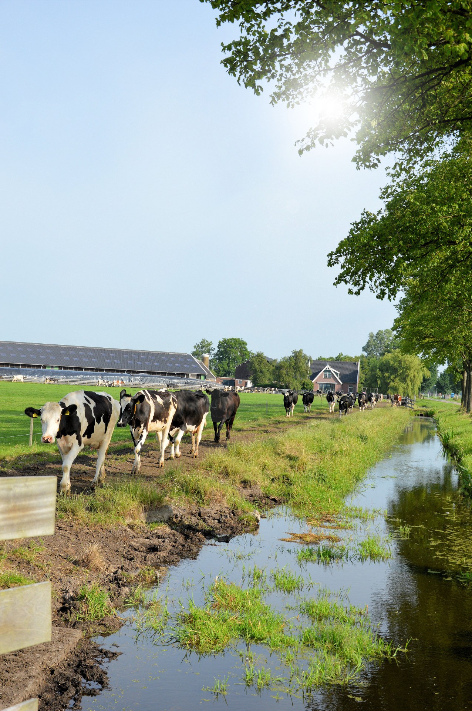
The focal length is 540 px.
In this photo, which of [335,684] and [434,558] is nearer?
[335,684]

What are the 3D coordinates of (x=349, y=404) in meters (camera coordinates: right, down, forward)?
(9.64, 4.18, 46.19)

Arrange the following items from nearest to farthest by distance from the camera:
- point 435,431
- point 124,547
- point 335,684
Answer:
point 335,684 → point 124,547 → point 435,431

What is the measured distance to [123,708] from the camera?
478cm

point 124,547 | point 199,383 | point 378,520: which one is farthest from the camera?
point 199,383

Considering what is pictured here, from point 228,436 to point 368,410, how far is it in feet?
109

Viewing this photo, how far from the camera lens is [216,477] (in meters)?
13.1

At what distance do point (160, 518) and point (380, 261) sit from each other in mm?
8850

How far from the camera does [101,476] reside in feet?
37.1

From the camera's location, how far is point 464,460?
17406mm

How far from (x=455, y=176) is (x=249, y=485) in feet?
34.6

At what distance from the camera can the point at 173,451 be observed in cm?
1553

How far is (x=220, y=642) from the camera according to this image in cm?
603

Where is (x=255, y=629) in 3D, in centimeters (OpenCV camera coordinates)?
(22, 312, 617)

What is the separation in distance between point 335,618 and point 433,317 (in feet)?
79.8

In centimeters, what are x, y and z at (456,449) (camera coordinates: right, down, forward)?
(930, 394, 2288)

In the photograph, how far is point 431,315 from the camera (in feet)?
94.8

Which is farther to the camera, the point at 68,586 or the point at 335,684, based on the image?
the point at 68,586

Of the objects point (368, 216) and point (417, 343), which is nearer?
point (368, 216)

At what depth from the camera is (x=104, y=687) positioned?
16.6 ft

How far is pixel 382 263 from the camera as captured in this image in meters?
14.5

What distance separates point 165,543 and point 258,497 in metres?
4.41

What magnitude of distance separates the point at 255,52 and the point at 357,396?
5637 cm
